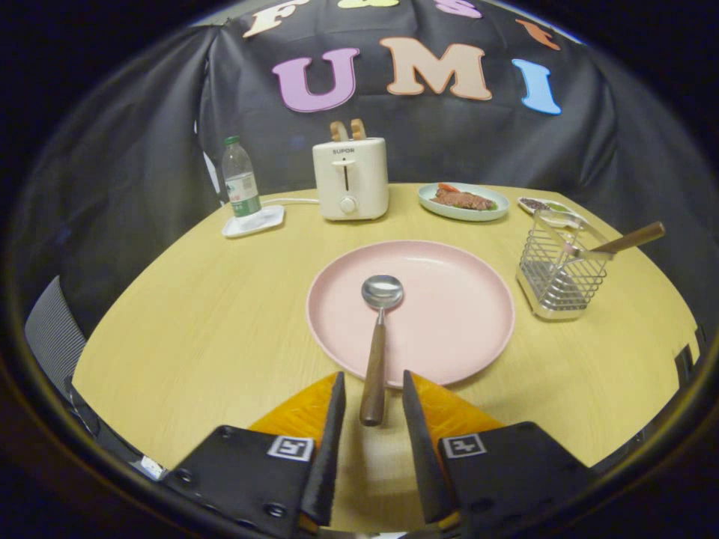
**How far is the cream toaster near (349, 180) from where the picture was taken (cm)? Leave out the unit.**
40.0

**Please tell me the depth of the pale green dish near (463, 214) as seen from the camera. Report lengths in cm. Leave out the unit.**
41.3

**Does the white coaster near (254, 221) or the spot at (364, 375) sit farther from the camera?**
white coaster near (254, 221)

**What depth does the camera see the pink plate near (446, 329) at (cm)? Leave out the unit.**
21.8

